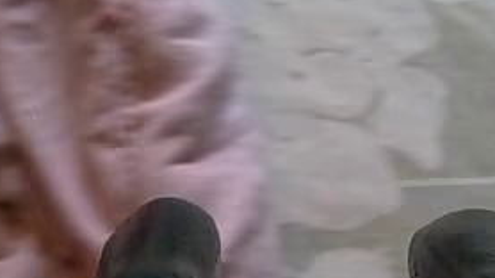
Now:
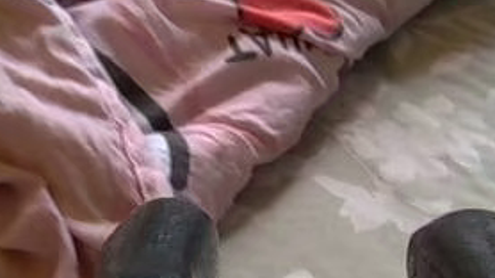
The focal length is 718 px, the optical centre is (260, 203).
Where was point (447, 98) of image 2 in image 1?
out of view
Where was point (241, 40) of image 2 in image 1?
out of view
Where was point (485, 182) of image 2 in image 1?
out of view
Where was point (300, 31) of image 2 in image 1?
out of view
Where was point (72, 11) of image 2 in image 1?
out of view
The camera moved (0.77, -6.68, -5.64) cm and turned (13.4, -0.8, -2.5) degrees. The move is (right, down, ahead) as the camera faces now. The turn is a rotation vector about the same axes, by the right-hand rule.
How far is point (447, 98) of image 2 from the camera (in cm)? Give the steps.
Match in image 1: out of view, so can't triangulate
Depth by eye ≈ 44.5 cm
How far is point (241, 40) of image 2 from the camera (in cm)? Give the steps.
Match in image 1: out of view, so can't triangulate
Depth by eye ≈ 38.0 cm
